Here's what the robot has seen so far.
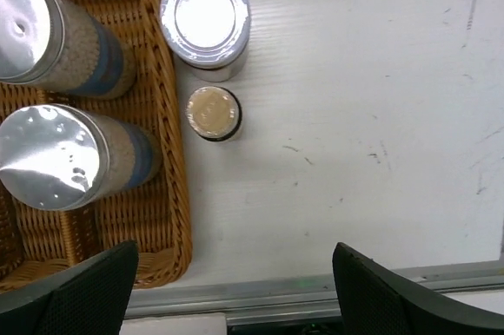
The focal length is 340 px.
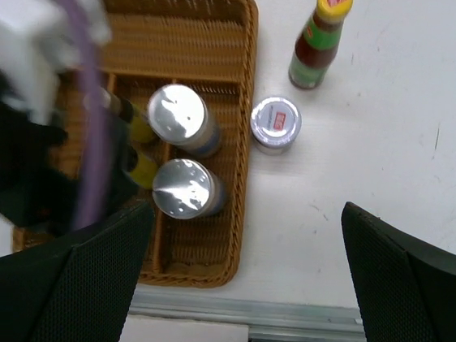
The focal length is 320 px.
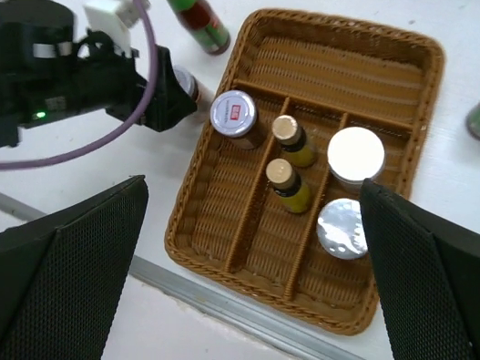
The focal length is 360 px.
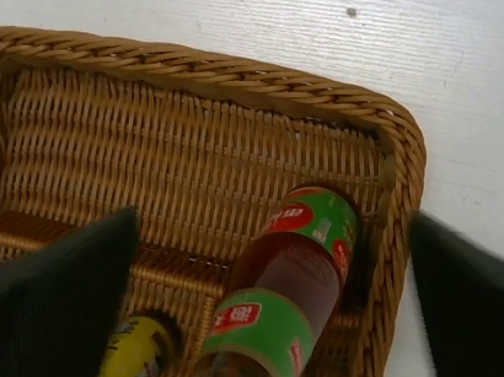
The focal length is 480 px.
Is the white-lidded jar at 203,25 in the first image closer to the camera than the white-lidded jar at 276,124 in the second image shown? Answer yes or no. yes
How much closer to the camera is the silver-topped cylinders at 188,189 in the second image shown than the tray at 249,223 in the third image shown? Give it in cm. 19.2
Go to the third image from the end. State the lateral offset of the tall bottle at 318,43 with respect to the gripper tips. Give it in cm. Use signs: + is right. 6.8
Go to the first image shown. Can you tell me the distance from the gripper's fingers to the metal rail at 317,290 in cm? 26.2
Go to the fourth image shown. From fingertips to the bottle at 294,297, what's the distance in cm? 5.1
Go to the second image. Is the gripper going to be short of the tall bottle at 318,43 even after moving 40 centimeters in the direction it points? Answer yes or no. no
